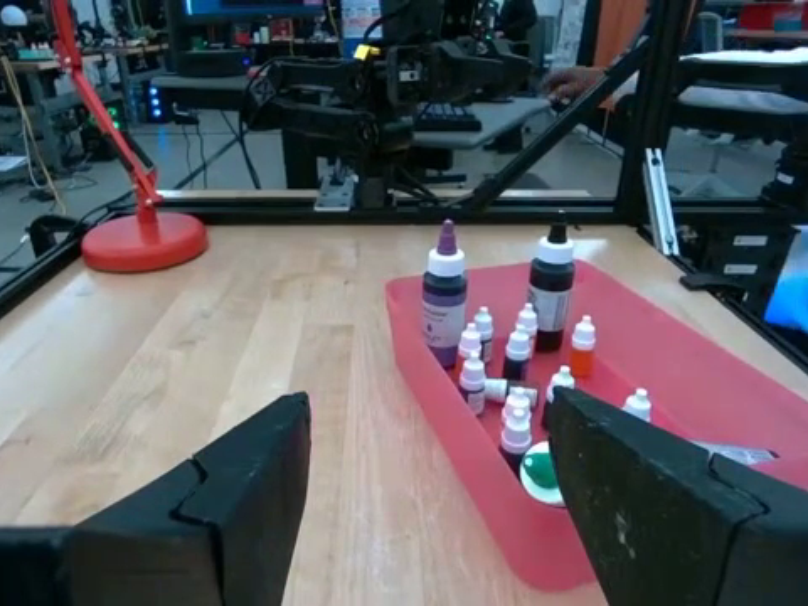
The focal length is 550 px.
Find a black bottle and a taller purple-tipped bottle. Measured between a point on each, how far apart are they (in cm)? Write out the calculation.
Black bottle: at (551, 278), depth ≈ 44.4 cm
Taller purple-tipped bottle: at (443, 278), depth ≈ 41.9 cm
Gap across the image ≈ 9.1 cm
Depth gap = 44.4 - 41.9 = 2.5 cm
Distance = sqrt(gap across the image^2 + depth gap^2) = sqrt(9.1^2 + 2.5^2) = 9.4 cm
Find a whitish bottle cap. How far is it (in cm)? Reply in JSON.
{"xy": [584, 327], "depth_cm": 42.7}
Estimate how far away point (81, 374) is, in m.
0.452
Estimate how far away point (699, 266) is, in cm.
78.5
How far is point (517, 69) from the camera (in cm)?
55.2
